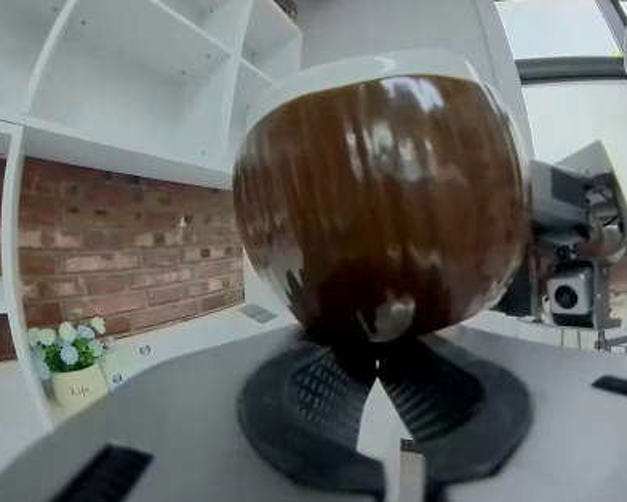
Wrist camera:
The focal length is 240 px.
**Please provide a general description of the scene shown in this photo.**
A glossy brown vessel with a pale rim fills the centre of the view, close to the camera and above a dark base on a grey surface. Behind it are white shelves and a brick wall on the left, with mechanical equipment visible on the right.

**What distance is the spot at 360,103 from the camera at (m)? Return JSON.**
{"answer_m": 0.054}

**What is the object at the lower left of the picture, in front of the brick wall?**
A small pot of flowers

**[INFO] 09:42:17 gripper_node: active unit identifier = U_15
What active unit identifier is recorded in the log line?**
The recorded active unit identifier is U_15.

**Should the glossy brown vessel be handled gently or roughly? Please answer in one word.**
Gently

